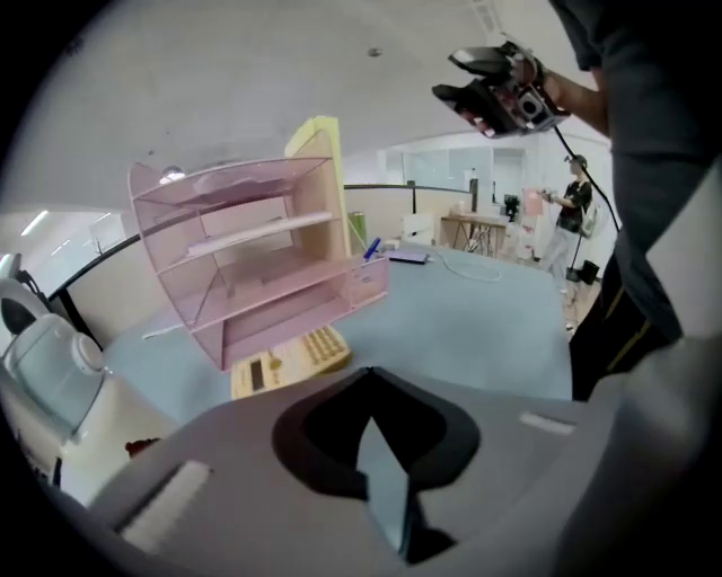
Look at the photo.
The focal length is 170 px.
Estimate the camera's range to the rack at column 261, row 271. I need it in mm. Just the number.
321
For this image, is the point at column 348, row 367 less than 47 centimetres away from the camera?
yes
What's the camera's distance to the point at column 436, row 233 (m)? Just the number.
1.471
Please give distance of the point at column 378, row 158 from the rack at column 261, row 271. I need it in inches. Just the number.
187.4
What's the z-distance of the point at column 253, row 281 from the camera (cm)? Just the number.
27.5
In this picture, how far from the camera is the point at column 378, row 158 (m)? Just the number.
3.726
